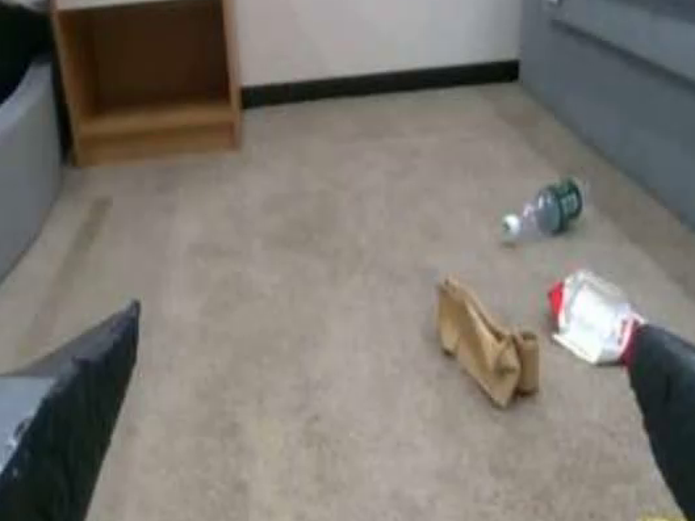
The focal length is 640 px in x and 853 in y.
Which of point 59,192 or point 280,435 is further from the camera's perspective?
point 59,192

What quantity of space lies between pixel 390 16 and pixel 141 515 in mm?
1470

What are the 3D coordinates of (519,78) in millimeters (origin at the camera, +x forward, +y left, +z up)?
(1936, -506, 396)

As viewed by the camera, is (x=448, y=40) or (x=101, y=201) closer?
(x=101, y=201)

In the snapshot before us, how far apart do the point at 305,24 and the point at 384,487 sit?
1380mm

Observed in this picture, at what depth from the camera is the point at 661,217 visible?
117.2 cm

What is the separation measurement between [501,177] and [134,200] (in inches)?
30.42

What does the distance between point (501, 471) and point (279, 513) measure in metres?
0.241

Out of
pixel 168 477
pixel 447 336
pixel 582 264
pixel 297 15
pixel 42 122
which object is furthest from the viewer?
pixel 297 15

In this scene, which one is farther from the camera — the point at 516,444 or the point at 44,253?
the point at 44,253

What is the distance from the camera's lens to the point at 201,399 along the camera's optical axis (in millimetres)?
808

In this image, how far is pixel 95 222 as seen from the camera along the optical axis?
1.289 meters

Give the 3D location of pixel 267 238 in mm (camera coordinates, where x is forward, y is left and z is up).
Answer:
(1185, 144, 29)

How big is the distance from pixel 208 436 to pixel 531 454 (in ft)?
1.219

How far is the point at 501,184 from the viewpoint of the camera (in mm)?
1340

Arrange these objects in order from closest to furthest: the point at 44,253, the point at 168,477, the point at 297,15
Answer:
the point at 168,477 → the point at 44,253 → the point at 297,15

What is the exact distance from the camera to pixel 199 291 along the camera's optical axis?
1.040 meters

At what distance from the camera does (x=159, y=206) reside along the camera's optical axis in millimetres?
1339

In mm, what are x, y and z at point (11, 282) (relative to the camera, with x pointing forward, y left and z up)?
(1095, 577, -29)

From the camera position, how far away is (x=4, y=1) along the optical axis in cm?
134.3

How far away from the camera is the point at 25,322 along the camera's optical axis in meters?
0.987

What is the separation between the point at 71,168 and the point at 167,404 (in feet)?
3.029

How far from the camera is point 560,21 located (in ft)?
5.145
